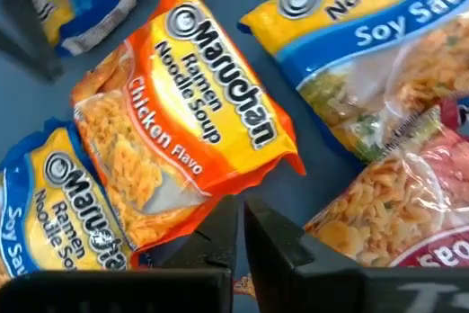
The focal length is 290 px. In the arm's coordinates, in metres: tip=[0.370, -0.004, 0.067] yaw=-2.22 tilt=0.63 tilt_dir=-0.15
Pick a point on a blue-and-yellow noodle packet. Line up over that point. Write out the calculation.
Blue-and-yellow noodle packet: pixel (376, 57)
Where the gripper would land: (262, 210)
Gap right in the image ≈ 0.055 m
Gap up in the image ≈ 0.068 m
Image right, in the arm's axes = (cos(yaw), sin(yaw)) = (cos(-2.22), sin(-2.22)) = (-0.605, -0.797)
Image up, in the arm's axes = (-sin(yaw), cos(yaw)) = (0.797, -0.605)
Move = gap right × image right + gap up × image up = 0.055 × (-0.605, -0.797) + 0.068 × (0.797, -0.605) = (0.021, -0.085) m
Goal = tip + move = (0.370, -0.004) + (0.021, -0.085) = (0.391, -0.089) m
Distance to move = √(0.021² + (-0.085)²) = 0.088 m
Lined up before moving (within 0.02 m)? 0.088 ≥ 0.02, so no
